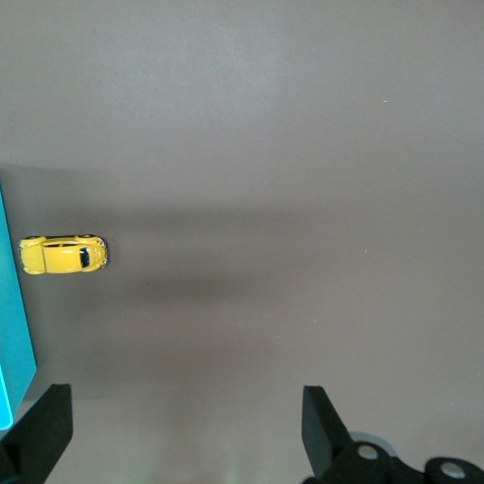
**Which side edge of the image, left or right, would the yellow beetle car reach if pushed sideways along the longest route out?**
right

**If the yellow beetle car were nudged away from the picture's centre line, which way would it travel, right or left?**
left

